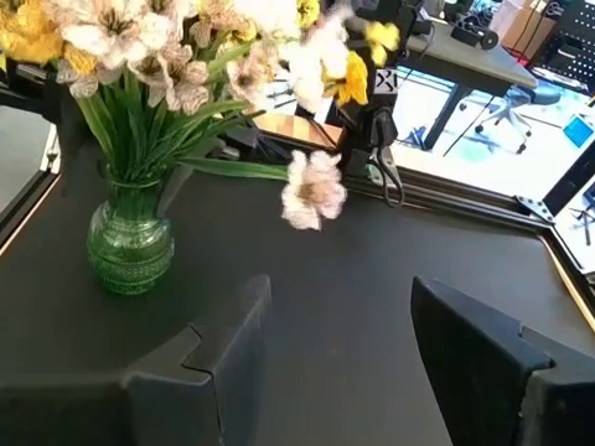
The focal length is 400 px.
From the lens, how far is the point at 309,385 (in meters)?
0.370

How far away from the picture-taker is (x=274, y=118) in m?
0.718

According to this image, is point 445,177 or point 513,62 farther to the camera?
point 513,62

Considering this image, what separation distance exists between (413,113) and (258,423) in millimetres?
3063

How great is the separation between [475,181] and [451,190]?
0.259 ft

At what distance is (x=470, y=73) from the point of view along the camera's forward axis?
889mm

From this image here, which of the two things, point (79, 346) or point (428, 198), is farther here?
point (428, 198)

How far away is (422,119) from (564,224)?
123.8cm

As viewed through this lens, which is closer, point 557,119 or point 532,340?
point 532,340

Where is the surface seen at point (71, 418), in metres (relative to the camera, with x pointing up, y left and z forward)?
(-0.017, 0.020, 0.036)

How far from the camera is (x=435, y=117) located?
121.38 inches

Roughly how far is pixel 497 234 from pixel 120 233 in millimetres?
568

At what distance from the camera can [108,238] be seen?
322 mm

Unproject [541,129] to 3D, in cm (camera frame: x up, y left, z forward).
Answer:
(90.7, -235.9, 377.8)

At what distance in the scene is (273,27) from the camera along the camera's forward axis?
0.187m

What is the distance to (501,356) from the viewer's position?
0.065m

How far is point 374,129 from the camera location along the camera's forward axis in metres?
0.540
